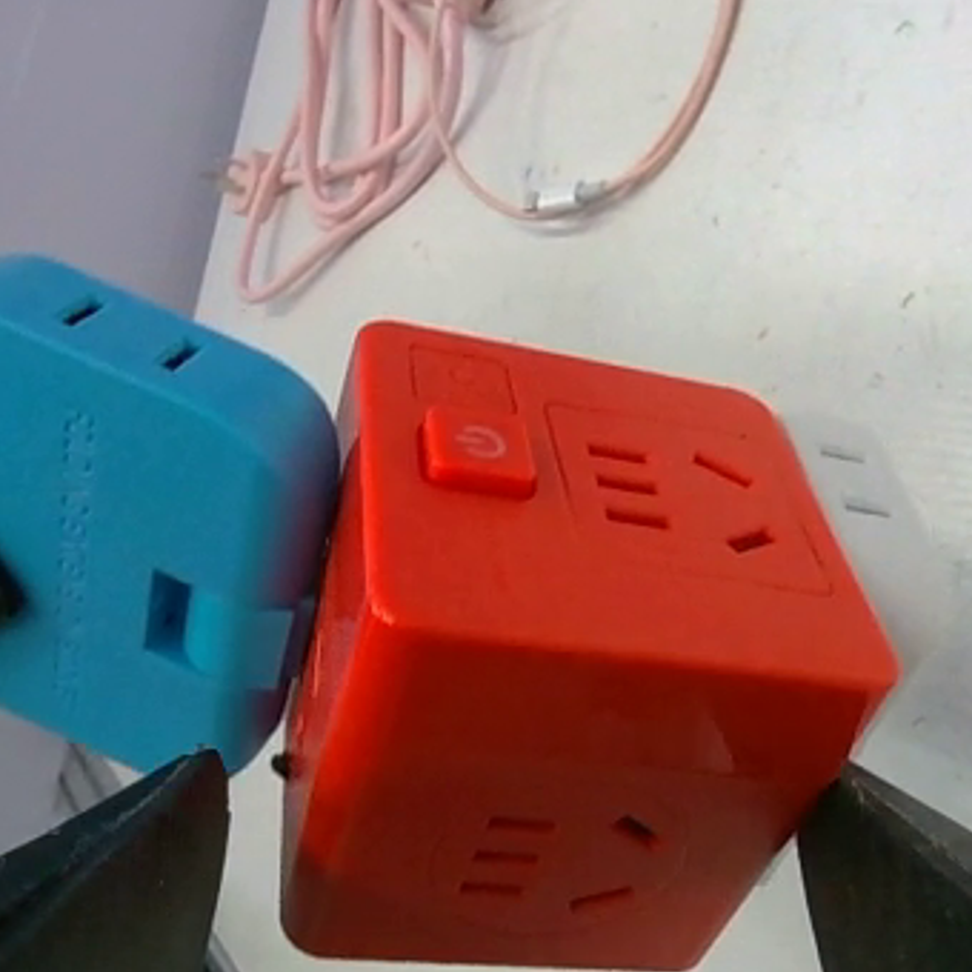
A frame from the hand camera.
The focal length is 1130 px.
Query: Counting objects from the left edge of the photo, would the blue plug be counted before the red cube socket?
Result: Yes.
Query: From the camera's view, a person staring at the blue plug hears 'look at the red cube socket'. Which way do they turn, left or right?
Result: Right.
